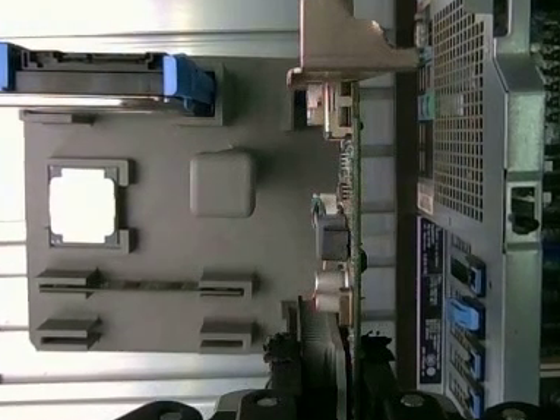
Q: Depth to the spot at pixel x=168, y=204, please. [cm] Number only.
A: 40.3
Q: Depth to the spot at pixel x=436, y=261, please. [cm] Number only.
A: 39.7
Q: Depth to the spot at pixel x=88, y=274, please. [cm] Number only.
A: 39.3
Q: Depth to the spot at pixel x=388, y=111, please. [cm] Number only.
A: 39.8
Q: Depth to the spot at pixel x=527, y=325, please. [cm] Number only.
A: 24.4
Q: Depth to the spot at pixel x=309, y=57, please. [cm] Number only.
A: 12.8
